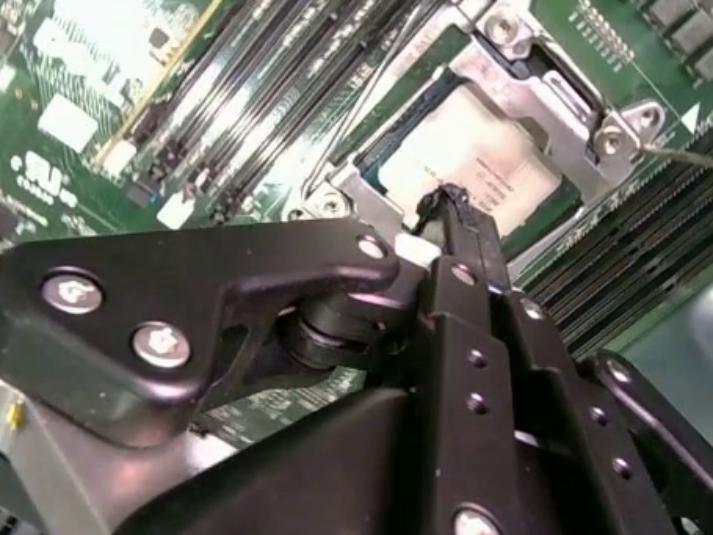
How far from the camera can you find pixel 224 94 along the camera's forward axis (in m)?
0.177

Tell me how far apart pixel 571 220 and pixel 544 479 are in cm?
12.2

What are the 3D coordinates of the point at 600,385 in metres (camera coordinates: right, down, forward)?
(0.047, 0.022, 0.114)

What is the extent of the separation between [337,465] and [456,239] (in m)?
0.082

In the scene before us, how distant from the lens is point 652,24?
0.163 metres

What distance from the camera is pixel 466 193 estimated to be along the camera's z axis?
17.1cm

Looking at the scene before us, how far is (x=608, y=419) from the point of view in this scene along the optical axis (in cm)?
9.5

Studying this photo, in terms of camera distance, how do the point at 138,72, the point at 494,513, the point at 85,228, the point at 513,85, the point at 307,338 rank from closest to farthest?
the point at 494,513
the point at 307,338
the point at 513,85
the point at 138,72
the point at 85,228

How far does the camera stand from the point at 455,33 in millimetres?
167

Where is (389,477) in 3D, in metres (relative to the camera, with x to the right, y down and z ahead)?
(0.004, 0.026, 0.076)

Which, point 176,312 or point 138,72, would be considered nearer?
point 176,312

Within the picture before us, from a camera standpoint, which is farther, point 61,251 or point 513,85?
point 513,85

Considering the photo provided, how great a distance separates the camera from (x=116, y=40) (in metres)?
0.175

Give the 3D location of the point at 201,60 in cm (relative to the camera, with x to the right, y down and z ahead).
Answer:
(-4.2, -5.6, 17.3)

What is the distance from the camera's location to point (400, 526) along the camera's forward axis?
2.67 inches

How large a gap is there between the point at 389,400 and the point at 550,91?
0.106 meters

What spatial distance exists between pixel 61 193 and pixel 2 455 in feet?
0.438

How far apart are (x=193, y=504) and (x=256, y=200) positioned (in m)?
0.141

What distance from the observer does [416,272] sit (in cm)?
13.0

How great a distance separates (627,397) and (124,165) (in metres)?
0.138

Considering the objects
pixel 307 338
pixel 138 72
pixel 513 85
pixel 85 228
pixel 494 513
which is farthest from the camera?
pixel 85 228

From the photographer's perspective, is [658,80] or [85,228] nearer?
[658,80]

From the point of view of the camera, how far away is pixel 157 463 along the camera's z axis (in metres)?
0.074
